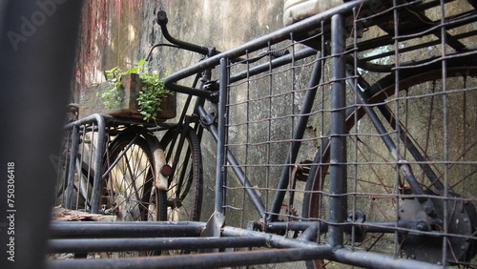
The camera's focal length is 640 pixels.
1. For my depth test, please say which of the rusty metal bar near <151, 243> and the handlebar near <179, 42> is the farther object.
The handlebar
2. Find which of point <117, 95> and point <15, 229> lies farther from the camera.
Point <117, 95>
3. How much distance lies between the bicycle tire near <183, 174> and the rusty metal bar near <151, 243>, point to point? [m]
Around 1.38 metres
4. How far away does the bicycle tire near <183, 174> sit from the point where this was shot? [m]
Around 3.31 metres
5. How far is the handlebar near <179, 42> located from point <42, 134>? [m]
Around 1.79 metres
6. Say the depth of point <32, 208>. [m]
Around 1.33 metres
7. Point <42, 134> — depth? [m]
Around 1.34 metres
